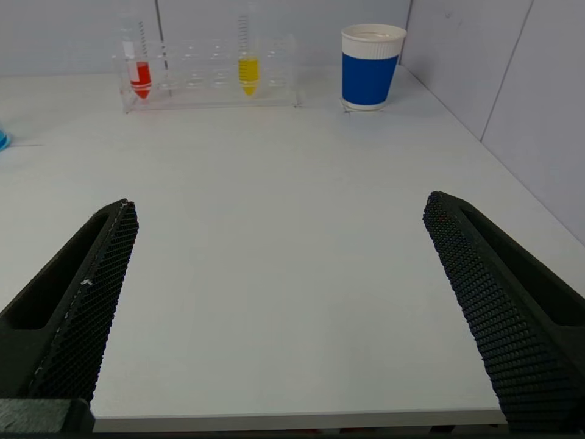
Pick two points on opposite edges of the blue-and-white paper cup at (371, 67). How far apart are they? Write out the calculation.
Real size ≈ 6.3 cm
Edge pixels: (342, 67), (395, 67)
Size in pixels = 395 - 342 = 53 px
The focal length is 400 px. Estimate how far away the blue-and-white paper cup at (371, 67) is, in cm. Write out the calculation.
Depth = focal length × real size / size in pixels = 400 × 6.3 / 53 = 47.5 cm
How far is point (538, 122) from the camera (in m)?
0.36
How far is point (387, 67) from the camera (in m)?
0.48
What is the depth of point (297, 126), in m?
0.49
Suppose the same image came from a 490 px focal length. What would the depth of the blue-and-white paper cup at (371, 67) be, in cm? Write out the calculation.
Depth = focal length × real size / size in pixels = 490 × 6.3 / 53 = 58.2 cm
